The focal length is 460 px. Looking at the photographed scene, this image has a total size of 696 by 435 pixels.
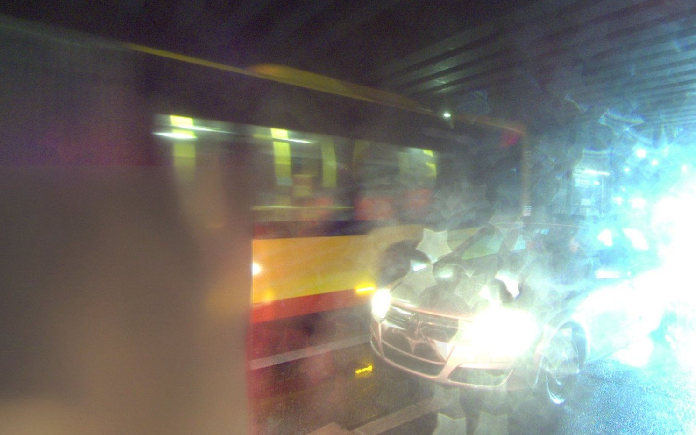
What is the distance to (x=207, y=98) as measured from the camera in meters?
4.50

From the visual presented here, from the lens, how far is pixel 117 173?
409 centimetres

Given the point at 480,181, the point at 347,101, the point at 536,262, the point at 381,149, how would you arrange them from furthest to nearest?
the point at 381,149 > the point at 480,181 > the point at 347,101 > the point at 536,262

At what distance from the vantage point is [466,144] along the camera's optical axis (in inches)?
278

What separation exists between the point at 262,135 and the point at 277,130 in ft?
0.62

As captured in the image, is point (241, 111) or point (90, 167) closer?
point (90, 167)

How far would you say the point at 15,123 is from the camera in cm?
366

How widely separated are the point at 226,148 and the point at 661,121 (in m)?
21.1

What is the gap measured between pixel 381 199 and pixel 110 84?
3620 millimetres

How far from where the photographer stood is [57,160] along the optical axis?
3809mm

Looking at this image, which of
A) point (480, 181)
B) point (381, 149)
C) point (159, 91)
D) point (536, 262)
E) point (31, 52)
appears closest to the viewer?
point (31, 52)

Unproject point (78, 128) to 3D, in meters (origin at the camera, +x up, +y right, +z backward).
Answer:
(0.69, -2.16, -3.89)

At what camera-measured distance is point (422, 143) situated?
648 cm

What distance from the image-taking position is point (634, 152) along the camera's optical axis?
2402 inches

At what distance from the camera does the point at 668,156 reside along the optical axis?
72.3 m

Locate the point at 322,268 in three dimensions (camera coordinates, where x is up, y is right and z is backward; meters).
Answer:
(-0.57, -0.28, -5.39)

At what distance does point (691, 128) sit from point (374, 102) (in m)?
21.6

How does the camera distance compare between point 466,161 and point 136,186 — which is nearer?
point 136,186

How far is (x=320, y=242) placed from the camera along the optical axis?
210 inches

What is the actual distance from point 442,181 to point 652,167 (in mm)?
82227

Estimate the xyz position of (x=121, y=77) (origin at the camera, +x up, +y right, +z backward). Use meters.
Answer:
(1.15, -1.92, -4.09)

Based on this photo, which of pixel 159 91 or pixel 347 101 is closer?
pixel 159 91

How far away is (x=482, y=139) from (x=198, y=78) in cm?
473
